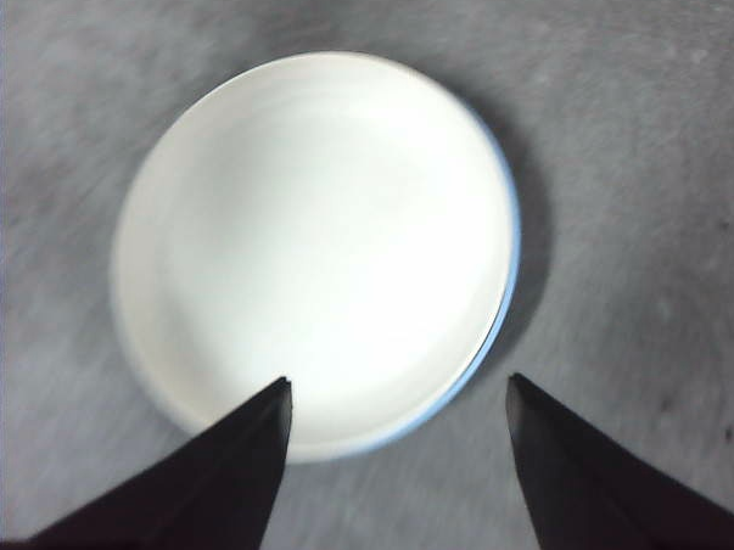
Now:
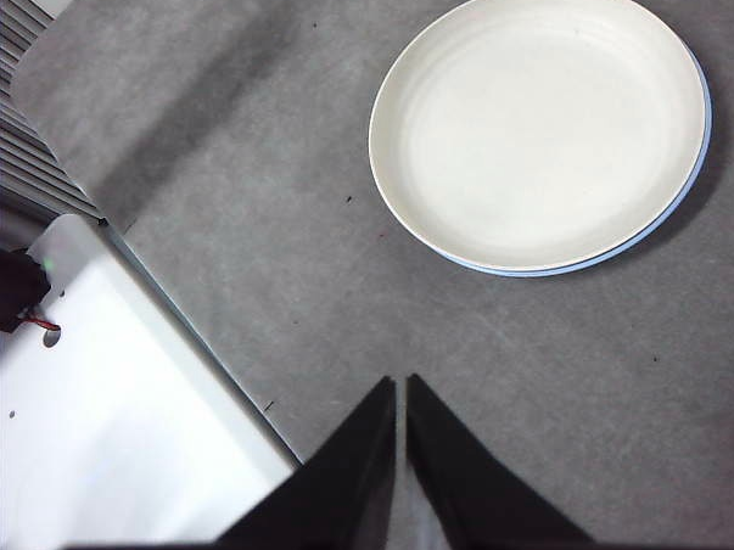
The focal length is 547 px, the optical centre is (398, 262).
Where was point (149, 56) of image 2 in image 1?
out of view
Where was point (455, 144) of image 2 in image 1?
[242, 274]
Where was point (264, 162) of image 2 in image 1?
[32, 339]
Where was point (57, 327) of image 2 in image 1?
out of view
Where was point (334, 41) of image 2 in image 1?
[83, 163]
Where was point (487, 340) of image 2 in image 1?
[333, 532]
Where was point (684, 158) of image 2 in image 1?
[497, 254]
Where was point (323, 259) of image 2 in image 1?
[122, 459]
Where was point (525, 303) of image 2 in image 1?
[367, 472]
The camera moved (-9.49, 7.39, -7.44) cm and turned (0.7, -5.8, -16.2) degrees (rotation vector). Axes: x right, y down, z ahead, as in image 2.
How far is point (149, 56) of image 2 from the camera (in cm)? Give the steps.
Same point in image 1: out of view, so can't triangulate
Depth ≈ 55.5 cm
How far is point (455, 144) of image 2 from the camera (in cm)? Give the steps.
Same point in image 1: (242, 274)
Lens distortion: small
Without the rotation = (242, 274) rotated by (-0.7, 5.8, 16.2) degrees = (302, 245)
Disparity in x = 302 - 455 = -153 px
Pixels from centre = 302 - 398 = -96 px
Depth = (focal length · move right - pixels from centre · move ahead) / disparity = (547 · (-9.49) - (-96) · (-7.44)) / (-153) = (-5191.03 - 714.24) / (-153) = -5905.27 / (-153) = 38.6 cm
